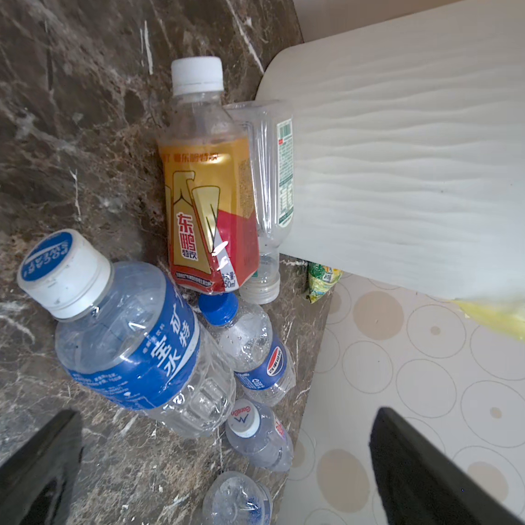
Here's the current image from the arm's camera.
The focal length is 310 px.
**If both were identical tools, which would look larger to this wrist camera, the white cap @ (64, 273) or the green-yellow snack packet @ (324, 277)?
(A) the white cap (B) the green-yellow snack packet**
A

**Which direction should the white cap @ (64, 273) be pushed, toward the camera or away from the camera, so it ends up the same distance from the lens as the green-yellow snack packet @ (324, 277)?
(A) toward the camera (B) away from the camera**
B

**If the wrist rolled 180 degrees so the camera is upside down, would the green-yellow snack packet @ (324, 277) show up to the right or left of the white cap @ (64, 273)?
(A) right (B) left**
B

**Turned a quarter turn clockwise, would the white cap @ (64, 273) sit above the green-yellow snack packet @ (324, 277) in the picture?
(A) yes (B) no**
A

